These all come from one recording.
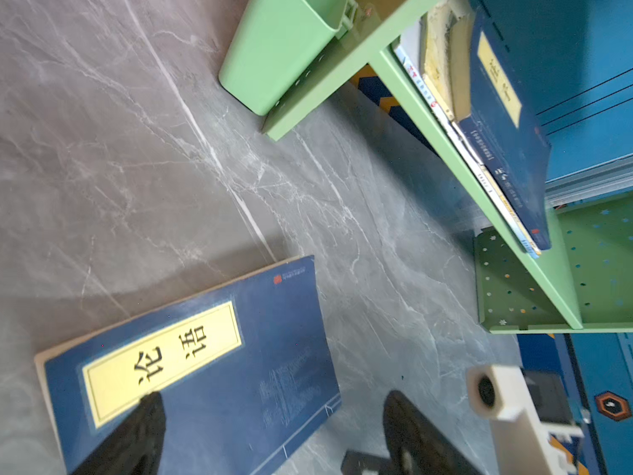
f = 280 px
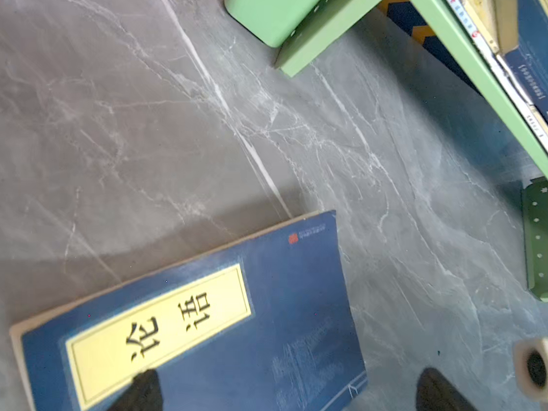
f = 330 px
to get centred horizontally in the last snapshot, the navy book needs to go left.
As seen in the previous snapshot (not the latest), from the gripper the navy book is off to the right.
